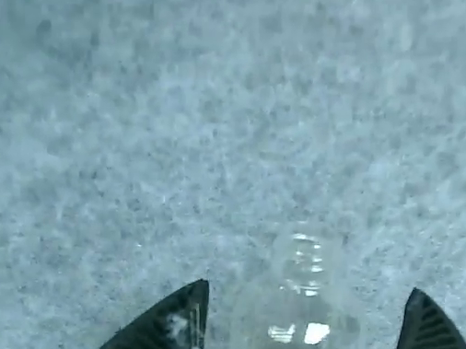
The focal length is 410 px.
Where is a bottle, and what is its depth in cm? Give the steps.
Location: (297, 332)
Edges: (232, 326), (362, 336)
Apparent size = sqrt((362 - 232)**2 + (336 - 326)**2) = 130 px
Actual size ~ 4.8 cm
Depth = focal length * actual size / apparent size = 410 * 4.8 / 130 = 15.1 cm
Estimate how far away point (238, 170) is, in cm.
13.0
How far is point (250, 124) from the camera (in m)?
0.125
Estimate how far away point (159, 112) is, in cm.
12.4
